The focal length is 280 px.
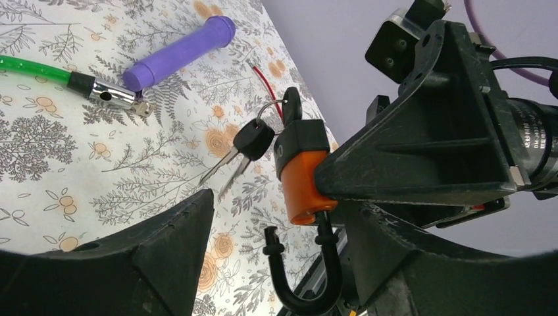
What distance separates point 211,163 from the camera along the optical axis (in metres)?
0.379

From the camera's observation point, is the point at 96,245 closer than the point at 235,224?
Yes

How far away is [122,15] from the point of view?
0.361 meters

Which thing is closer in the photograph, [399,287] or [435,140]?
[399,287]

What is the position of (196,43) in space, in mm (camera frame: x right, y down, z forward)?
(-119, -166, 399)

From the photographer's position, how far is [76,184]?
0.250 meters

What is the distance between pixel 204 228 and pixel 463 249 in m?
0.104

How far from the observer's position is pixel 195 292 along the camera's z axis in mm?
123

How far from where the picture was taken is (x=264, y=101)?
1.752ft

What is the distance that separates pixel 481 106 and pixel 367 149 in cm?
5.7

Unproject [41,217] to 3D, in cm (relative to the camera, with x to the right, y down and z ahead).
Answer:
(-19.0, 4.5, 22.3)

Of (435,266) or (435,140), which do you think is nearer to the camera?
(435,266)

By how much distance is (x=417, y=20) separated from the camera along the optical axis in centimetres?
20.1

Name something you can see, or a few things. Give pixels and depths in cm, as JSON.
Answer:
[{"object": "shackle", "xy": [334, 276], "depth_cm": 11.7}]

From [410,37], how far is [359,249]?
0.538 feet

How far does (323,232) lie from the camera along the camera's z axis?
123 millimetres

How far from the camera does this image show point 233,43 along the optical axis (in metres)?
0.531

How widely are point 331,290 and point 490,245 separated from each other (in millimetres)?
702
